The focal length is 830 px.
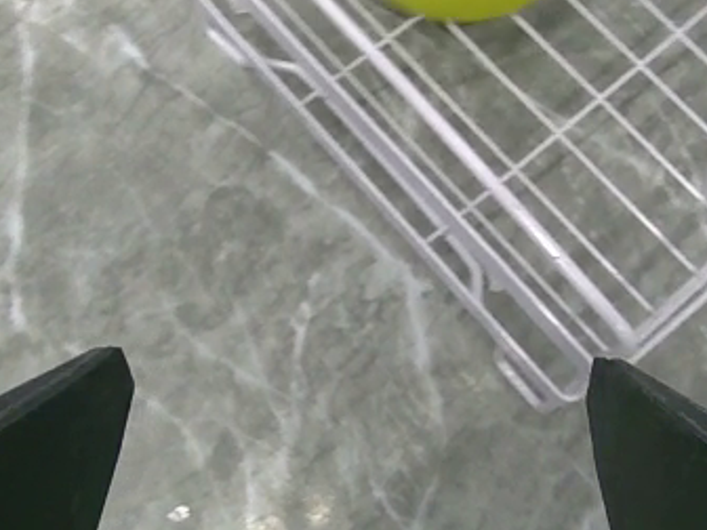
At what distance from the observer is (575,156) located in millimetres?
403

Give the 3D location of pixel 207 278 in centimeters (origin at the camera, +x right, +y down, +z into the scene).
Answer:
(-6.8, 0.7, 38.9)

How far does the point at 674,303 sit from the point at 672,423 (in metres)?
0.29

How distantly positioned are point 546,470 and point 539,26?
0.23 metres

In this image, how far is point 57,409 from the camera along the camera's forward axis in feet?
0.39

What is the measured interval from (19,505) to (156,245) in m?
0.29

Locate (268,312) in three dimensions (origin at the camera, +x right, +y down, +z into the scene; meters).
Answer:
(-0.039, 0.022, 0.383)

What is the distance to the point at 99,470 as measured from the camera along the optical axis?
0.14 metres

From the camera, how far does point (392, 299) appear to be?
38.4cm

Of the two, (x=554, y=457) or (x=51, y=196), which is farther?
(x=51, y=196)

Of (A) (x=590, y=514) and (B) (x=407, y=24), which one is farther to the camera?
(B) (x=407, y=24)

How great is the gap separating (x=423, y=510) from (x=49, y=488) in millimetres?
261

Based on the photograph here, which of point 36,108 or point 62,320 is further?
point 36,108

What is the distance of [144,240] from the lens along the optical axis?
1.294ft

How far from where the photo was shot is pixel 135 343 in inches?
14.97

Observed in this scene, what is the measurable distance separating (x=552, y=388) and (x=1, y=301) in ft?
0.84

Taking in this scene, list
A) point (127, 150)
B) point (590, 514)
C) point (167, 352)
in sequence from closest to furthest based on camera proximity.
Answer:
point (590, 514), point (167, 352), point (127, 150)

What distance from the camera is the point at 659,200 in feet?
1.30

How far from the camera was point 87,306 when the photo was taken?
1.266 ft

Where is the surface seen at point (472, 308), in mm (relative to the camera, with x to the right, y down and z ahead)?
(55, 20, 381)

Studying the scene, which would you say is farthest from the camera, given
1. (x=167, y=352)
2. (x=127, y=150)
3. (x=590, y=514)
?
(x=127, y=150)

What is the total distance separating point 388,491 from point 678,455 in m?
0.27

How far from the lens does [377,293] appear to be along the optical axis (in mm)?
385
